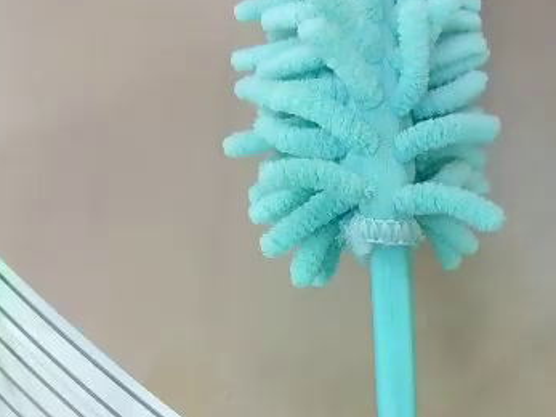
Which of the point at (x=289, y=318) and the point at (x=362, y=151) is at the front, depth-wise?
point at (x=362, y=151)

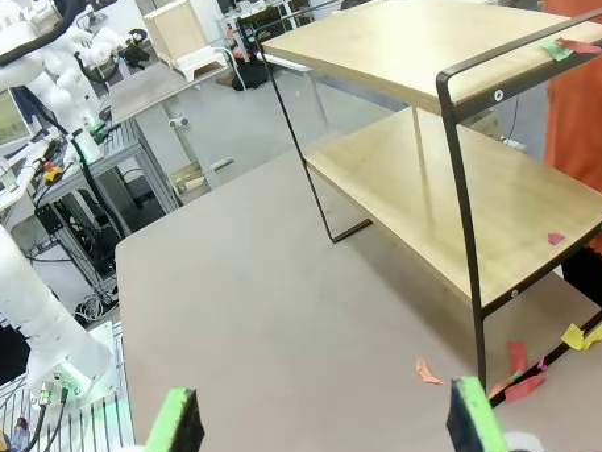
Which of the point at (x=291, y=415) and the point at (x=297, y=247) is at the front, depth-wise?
point at (x=291, y=415)

